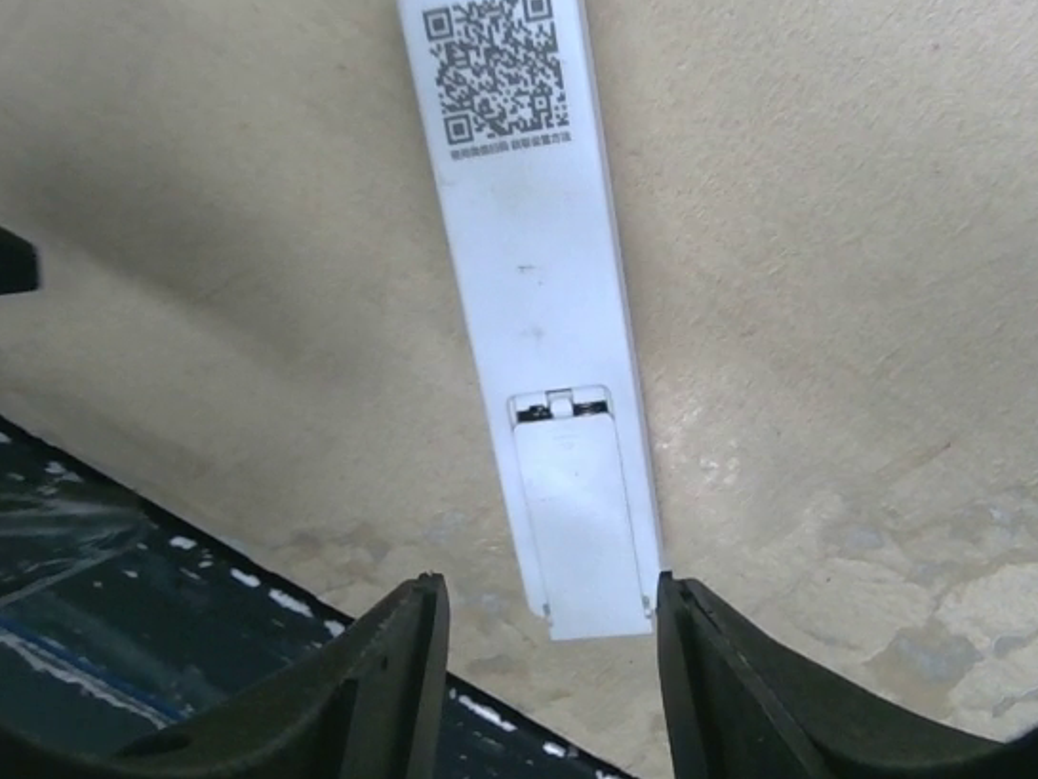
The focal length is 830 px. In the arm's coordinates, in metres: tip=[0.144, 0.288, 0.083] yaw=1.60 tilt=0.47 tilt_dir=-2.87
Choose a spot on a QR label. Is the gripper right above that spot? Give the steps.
QR label: at (496, 42)
Going straight down, the gripper lands at: (581, 474)
Error right in the image ~ -0.016 m
Error up in the image ~ 0.093 m
Image right, in the arm's axes = (cos(yaw), sin(yaw)) = (cos(1.60), sin(1.60)) = (-0.029, 1.000)
Image up, in the arm's axes = (-sin(yaw), cos(yaw)) = (-1.000, -0.029)
Move = error right * image right + error up * image up = -0.016 * (-0.029, 1.000) + 0.093 * (-1.000, -0.029) = (-0.093, -0.019) m
Target = tip + move = (0.144, 0.288) + (-0.093, -0.019) = (0.051, 0.269) m
Length of the move = sqrt((-0.093)**2 + (-0.019)**2) = 0.095 m
Lined up (within 0.02 m)? 0.095 >= 0.02, so no
